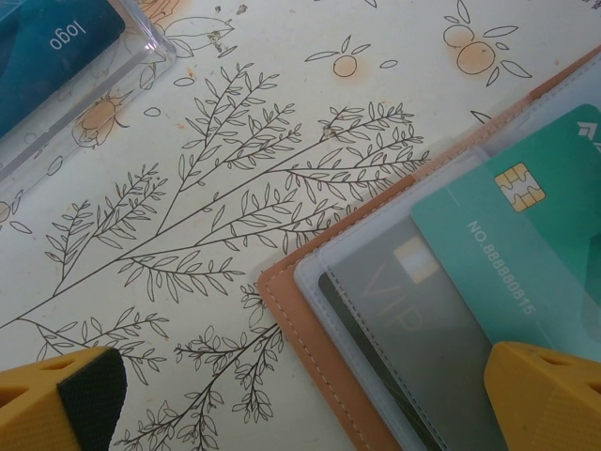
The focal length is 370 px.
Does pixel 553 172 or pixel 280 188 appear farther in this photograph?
pixel 280 188

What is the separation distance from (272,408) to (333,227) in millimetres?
57

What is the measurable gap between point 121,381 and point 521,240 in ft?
0.36

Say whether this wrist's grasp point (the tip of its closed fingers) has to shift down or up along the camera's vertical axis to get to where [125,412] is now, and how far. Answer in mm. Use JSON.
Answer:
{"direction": "down", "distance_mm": 23}

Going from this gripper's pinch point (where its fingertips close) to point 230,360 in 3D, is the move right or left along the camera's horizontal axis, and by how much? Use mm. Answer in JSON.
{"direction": "left", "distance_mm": 22}

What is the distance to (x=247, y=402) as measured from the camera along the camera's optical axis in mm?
110

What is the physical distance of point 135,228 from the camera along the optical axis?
0.407ft

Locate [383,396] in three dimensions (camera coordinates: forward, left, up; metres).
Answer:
(0.098, -0.023, -0.046)

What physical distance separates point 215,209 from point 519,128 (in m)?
0.10

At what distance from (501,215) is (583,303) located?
2.9 cm

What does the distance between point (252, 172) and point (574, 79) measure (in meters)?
0.10

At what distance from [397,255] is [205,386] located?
0.229ft

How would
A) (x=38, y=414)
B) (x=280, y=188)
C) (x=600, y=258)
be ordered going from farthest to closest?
(x=280, y=188) → (x=600, y=258) → (x=38, y=414)

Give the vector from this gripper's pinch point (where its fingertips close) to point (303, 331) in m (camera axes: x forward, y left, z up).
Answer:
(0.015, 0.000, 0.004)

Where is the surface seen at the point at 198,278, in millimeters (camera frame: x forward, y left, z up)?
(118, 31, -17)

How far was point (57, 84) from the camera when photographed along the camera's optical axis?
0.419 feet

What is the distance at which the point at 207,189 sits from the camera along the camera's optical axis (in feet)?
0.41

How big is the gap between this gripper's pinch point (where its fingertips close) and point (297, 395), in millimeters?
21

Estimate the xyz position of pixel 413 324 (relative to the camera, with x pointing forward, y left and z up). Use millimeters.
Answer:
(99, -32, -27)

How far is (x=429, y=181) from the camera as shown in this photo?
108 mm

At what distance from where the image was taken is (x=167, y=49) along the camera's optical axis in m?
0.14

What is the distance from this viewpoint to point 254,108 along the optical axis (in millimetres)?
127

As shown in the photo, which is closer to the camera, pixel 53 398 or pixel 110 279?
pixel 53 398

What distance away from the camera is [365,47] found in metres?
0.13

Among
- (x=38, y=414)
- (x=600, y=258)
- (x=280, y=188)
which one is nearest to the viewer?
(x=38, y=414)

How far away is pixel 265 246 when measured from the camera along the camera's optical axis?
0.12 metres

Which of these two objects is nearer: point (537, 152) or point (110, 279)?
point (537, 152)
